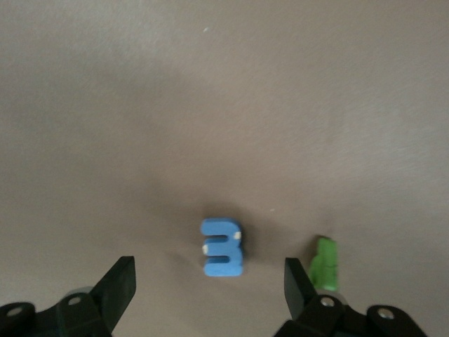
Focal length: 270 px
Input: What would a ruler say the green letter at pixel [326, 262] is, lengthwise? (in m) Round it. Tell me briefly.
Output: Around 0.03 m long.
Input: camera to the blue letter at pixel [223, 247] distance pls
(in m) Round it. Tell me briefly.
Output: It's 0.17 m away.
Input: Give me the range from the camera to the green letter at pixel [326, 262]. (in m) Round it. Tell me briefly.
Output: Roughly 0.16 m from the viewpoint.
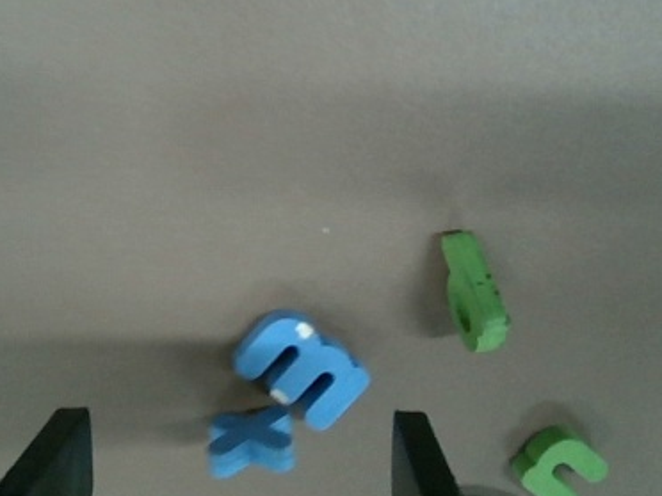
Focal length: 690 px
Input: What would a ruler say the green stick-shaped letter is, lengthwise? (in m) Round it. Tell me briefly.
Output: Around 0.04 m long.
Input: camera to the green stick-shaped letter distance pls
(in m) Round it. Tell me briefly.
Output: It's 0.19 m away.
